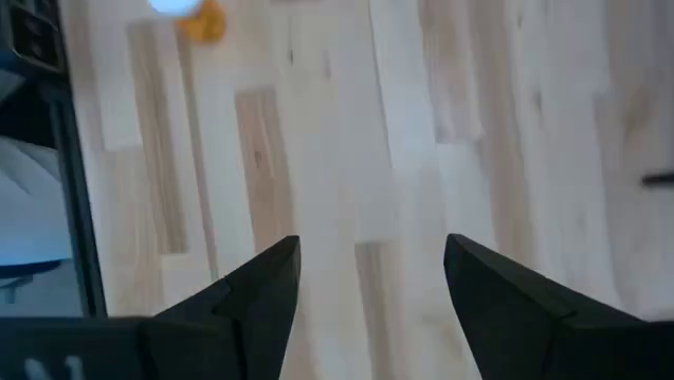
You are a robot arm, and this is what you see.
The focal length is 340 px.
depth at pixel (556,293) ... 7 cm
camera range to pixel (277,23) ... 31 cm
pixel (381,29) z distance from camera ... 31 cm
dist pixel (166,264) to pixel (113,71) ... 18 cm
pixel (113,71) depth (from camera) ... 31 cm
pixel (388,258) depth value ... 32 cm
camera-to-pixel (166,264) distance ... 31 cm
